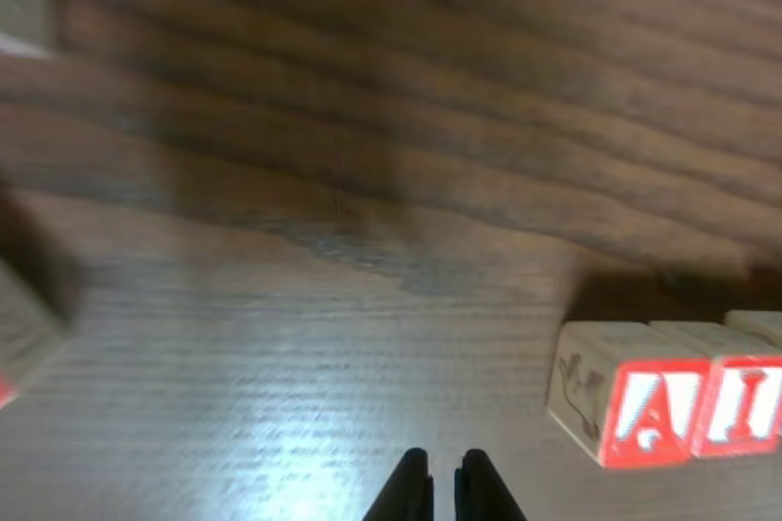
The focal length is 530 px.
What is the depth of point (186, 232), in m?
0.12
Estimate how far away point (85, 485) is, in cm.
12.9
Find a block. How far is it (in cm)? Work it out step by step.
Pixel: (626, 381)
Opposite edges: (551, 381), (694, 409)
Size in the image = √((694 − 551)² + (409 − 381)²) = 146 px
Real size ≈ 3.8 cm
Distance from the camera = focal length × real size ÷ size in the image = 530 × 3.8 ÷ 146 = 13.8 cm
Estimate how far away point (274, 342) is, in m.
0.13
